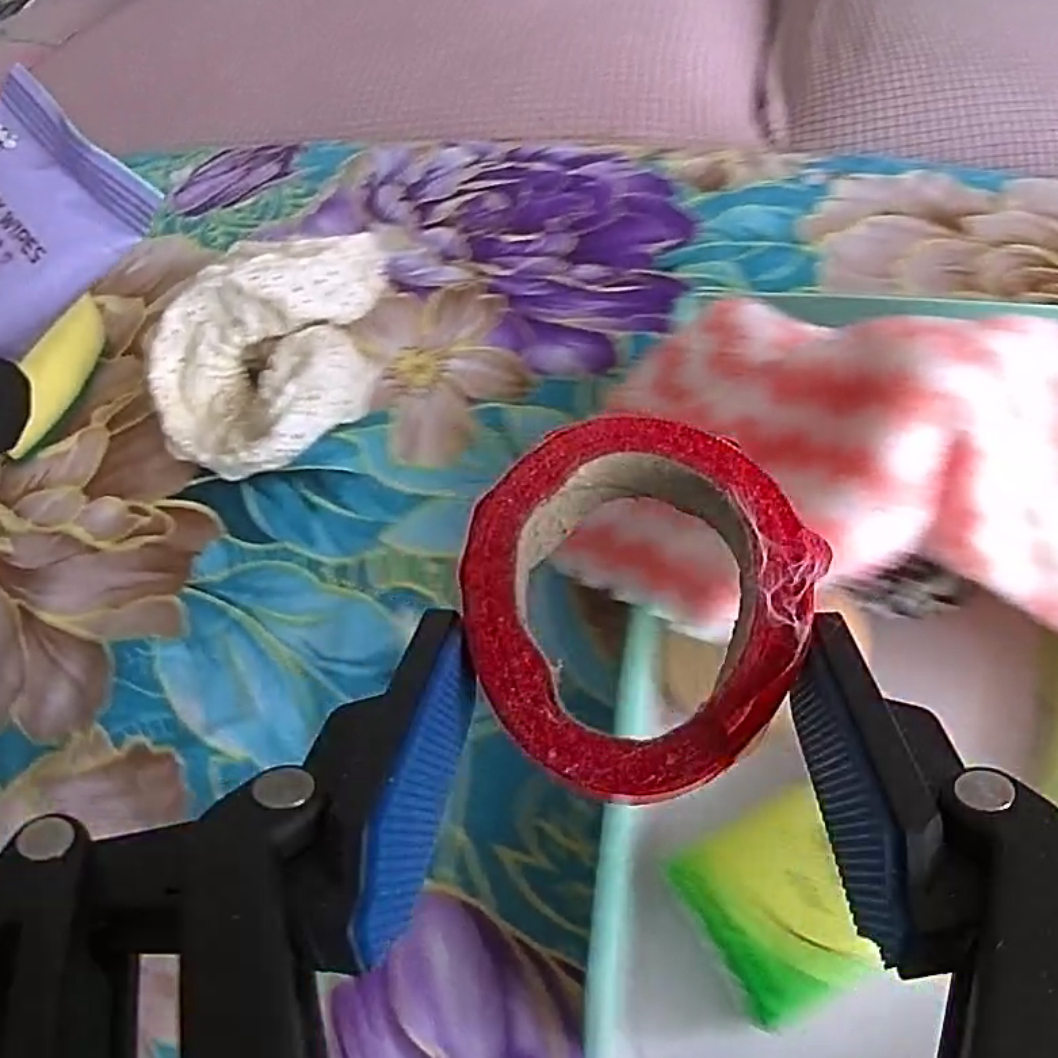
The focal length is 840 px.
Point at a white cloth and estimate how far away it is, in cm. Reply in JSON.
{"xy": [258, 369], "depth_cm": 29.1}
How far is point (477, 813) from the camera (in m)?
0.194
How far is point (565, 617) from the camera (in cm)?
23.0
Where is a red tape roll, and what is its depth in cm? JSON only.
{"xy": [596, 461], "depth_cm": 12.7}
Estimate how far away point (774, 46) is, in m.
0.546
